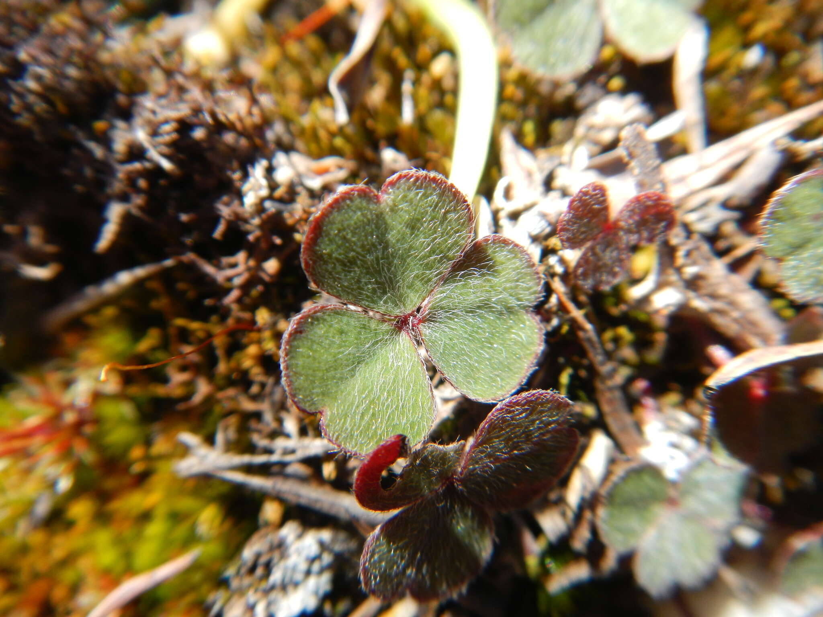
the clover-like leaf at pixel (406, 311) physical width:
1.9 cm
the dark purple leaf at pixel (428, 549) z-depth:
3.9 cm
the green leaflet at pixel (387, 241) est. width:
1.2 cm
